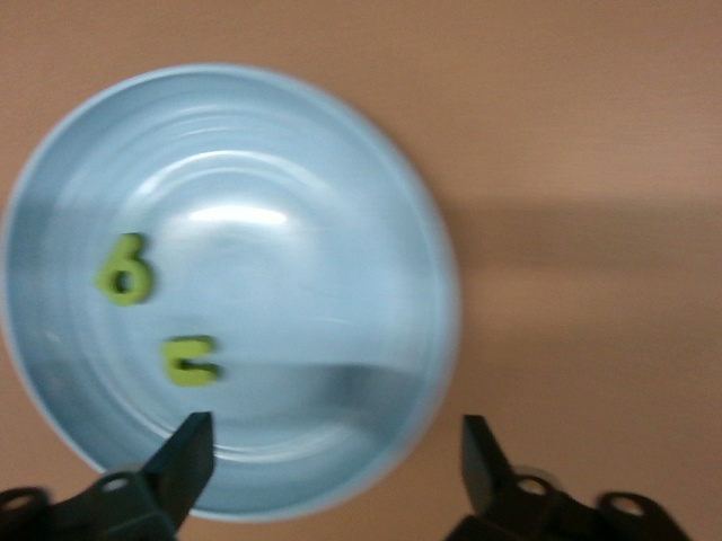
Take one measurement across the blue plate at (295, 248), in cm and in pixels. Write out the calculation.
Physical size ≈ 19.6 cm
Opposite edges: (230, 65), (230, 519)
Apparent size = 519 - 65 = 454 px
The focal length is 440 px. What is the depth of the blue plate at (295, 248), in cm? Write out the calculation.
Distance = focal length × physical size / apparent size = 440 × 19.6 / 454 = 19.0 cm
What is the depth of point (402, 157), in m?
0.195
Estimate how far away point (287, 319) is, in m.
0.206
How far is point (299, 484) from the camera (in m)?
0.204
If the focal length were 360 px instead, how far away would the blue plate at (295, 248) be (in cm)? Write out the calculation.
Distance = focal length × physical size / apparent size = 360 × 19.6 / 454 = 15.5 cm
